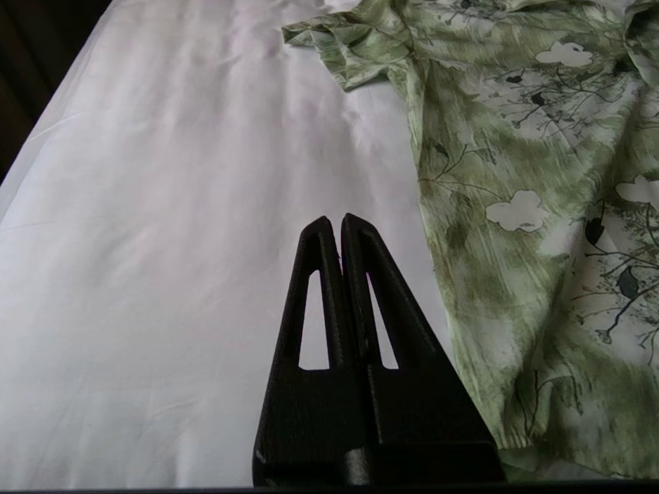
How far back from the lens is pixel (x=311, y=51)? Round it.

0.54 meters

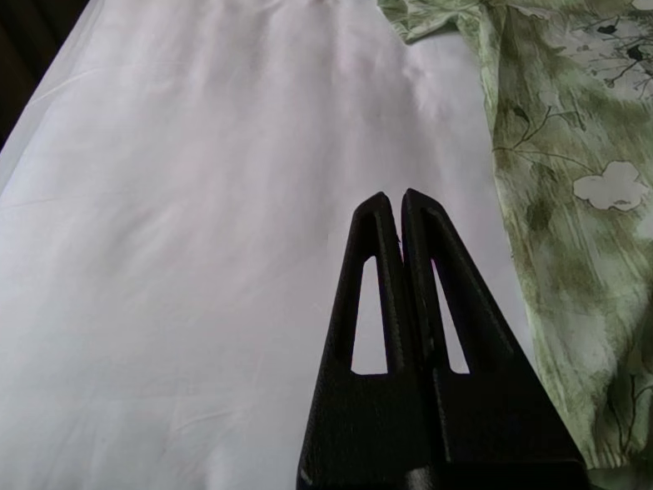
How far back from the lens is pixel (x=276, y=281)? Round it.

0.34 meters

